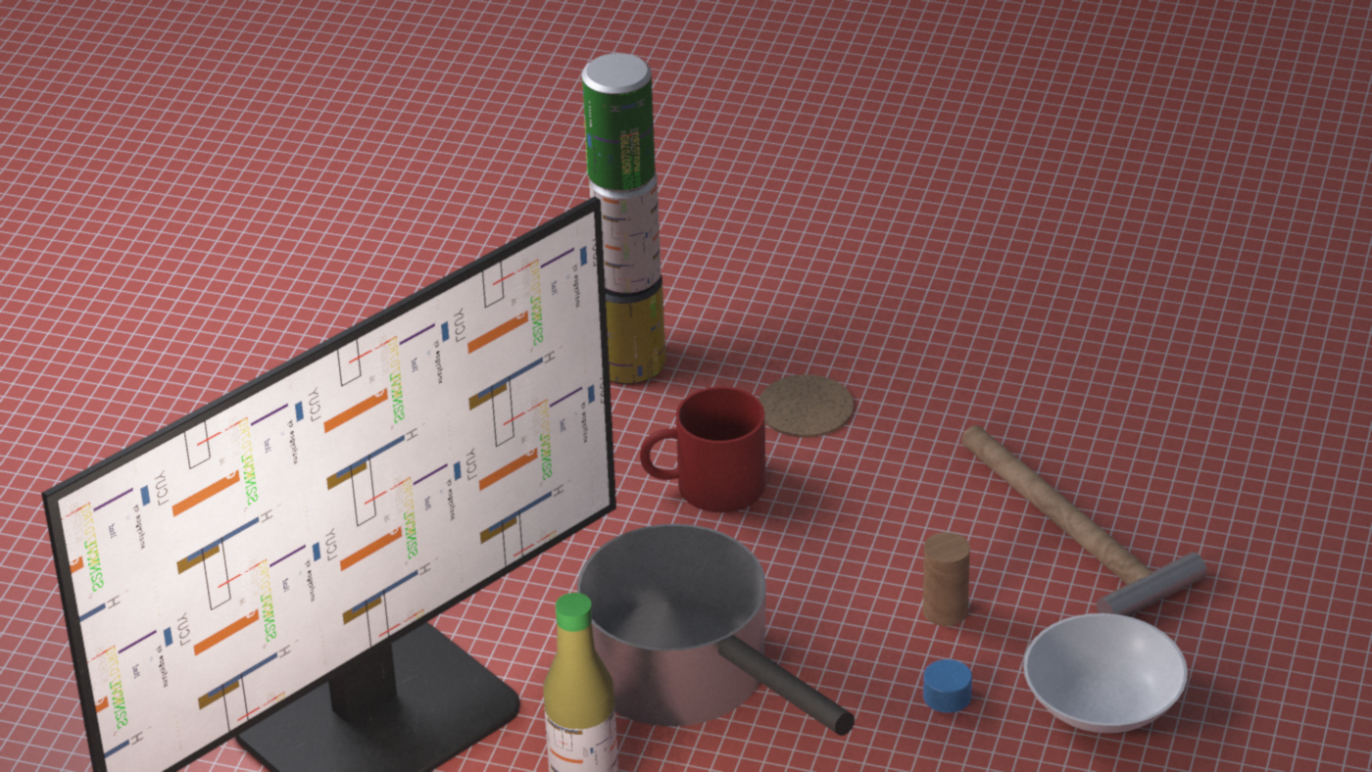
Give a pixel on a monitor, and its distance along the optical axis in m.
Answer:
(343, 526), 3.016 m

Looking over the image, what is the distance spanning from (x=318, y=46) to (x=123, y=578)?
1303 mm

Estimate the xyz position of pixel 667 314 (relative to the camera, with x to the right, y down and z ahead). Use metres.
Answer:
(-0.019, -0.073, 3.634)

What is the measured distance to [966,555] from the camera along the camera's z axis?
3.215m

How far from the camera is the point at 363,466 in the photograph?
299.7cm

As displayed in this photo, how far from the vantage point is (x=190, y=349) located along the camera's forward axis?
361.0 centimetres

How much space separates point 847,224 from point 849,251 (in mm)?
47

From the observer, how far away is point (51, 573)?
3.347 meters

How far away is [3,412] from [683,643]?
771mm

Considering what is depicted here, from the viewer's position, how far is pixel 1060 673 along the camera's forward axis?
3.191 metres

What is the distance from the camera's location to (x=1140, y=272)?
144.43 inches

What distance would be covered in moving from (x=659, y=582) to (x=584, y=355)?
0.854 feet

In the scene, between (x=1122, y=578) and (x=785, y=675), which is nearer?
(x=785, y=675)

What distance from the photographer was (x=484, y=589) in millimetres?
3314

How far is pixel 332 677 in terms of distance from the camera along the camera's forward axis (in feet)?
10.174

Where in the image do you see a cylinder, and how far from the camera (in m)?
(946, 578), 3.220 m

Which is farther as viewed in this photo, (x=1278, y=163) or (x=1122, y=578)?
(x=1278, y=163)

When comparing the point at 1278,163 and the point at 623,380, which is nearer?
the point at 623,380

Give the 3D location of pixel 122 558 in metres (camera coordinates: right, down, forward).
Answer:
(-0.454, 0.139, 2.848)
